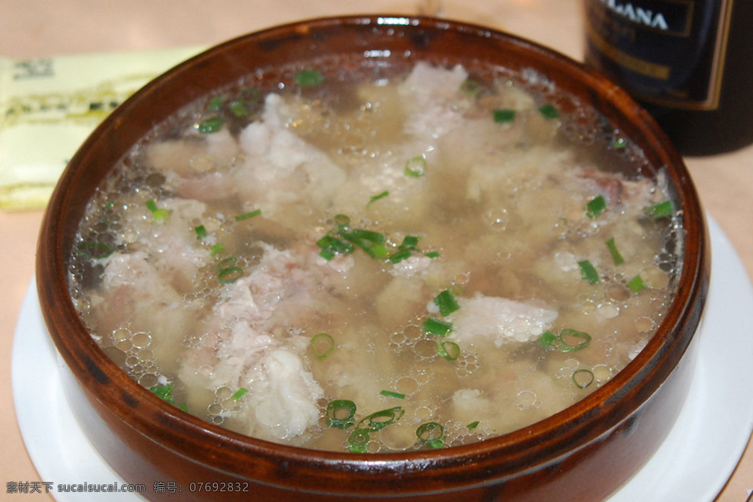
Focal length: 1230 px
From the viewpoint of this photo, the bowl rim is 408 mm away.
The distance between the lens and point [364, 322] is 501 mm.
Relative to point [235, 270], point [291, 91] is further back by 93 mm.
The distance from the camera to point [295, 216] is 546 mm.
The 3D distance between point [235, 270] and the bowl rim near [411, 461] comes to 145 mm.
